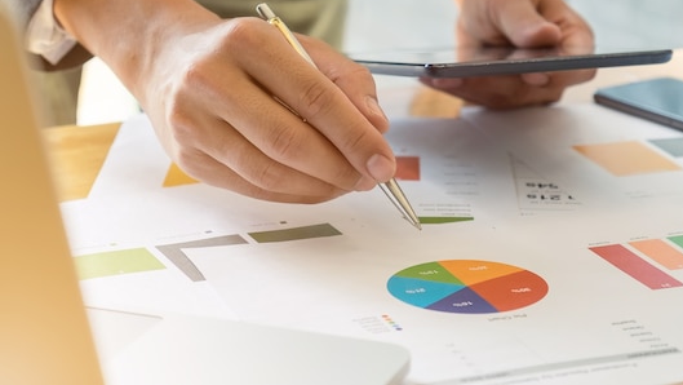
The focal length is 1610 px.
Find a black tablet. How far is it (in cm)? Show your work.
Pixel: (500, 60)
Edges: (350, 57), (670, 57)
Apparent size = 670 - 350 = 320 px
Physical size: about 17.5 cm
Distance = focal length * physical size / apparent size = 1610 * 17.5 / 320 = 88.0 cm
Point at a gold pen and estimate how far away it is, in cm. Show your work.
Pixel: (300, 48)
Edges: (264, 4), (418, 229)
Apparent size = sqrt((418 - 264)^2 + (229 - 4)^2) = 273 px
Physical size: about 13.6 cm
Distance = focal length * physical size / apparent size = 1610 * 13.6 / 273 = 80.2 cm
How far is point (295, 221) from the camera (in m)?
0.816
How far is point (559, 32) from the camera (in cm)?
100.5
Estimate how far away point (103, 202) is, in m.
0.846
